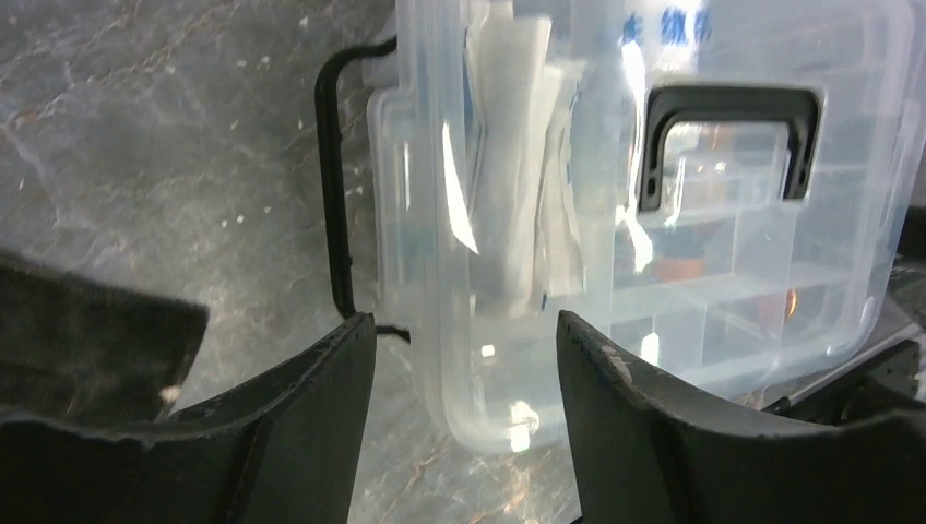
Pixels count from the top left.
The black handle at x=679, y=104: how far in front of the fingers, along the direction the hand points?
2 in
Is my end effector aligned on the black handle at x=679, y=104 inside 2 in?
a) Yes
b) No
b
